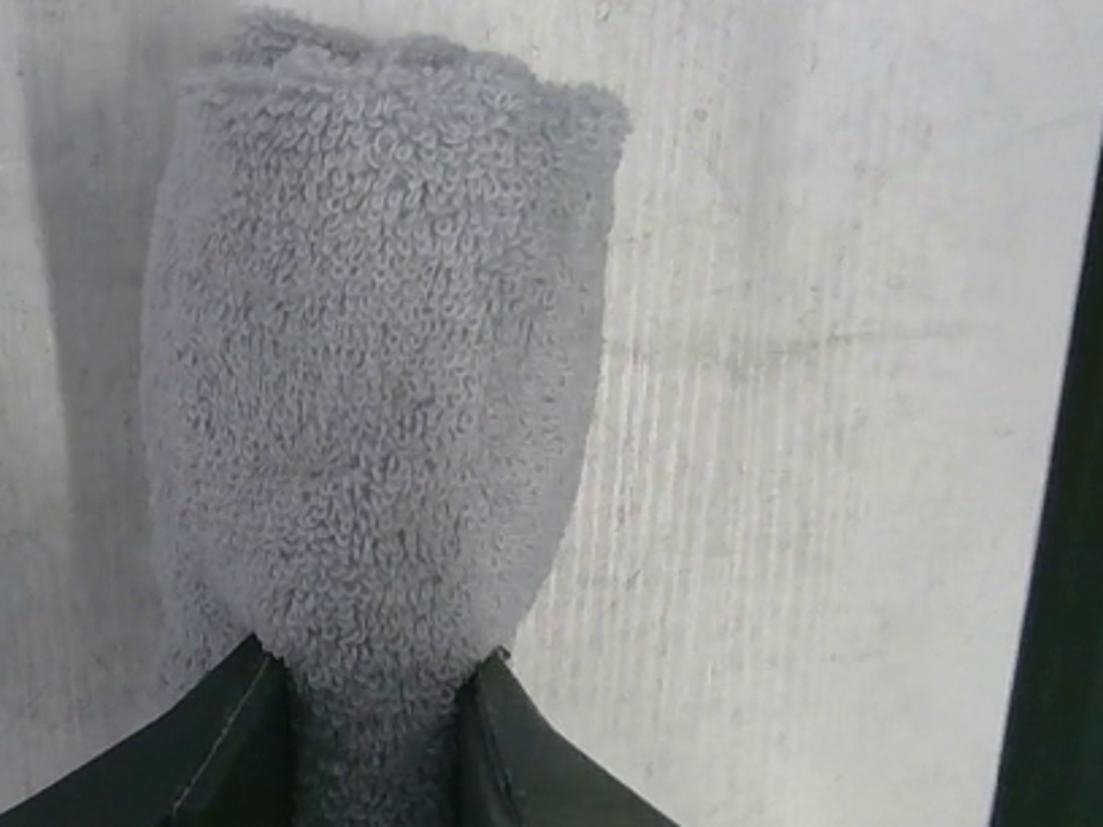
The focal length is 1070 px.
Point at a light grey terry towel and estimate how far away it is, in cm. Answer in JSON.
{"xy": [374, 277], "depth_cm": 11.3}
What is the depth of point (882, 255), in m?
0.220
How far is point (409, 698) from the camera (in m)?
0.129
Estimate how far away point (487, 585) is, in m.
0.128
